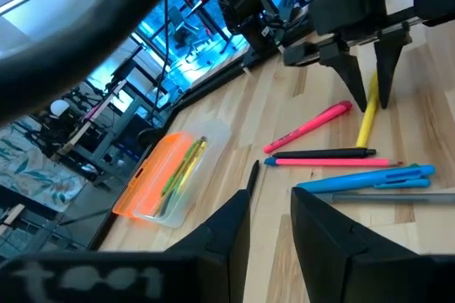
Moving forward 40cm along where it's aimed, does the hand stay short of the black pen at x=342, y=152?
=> No
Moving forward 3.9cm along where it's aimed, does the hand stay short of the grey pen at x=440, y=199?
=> Yes
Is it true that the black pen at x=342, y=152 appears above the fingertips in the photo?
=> Yes
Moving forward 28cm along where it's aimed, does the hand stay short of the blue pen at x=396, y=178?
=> No
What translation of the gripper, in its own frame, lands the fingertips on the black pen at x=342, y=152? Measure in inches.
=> right 3.7, then down 1.8, then forward 7.3
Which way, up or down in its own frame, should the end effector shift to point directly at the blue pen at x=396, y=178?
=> down
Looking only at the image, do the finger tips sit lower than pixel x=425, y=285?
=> No
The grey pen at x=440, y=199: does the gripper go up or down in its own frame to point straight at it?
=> down
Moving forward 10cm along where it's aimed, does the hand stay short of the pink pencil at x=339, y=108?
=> Yes
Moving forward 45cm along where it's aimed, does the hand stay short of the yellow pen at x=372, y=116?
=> No
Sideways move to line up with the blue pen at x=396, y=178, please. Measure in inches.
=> right 4.7
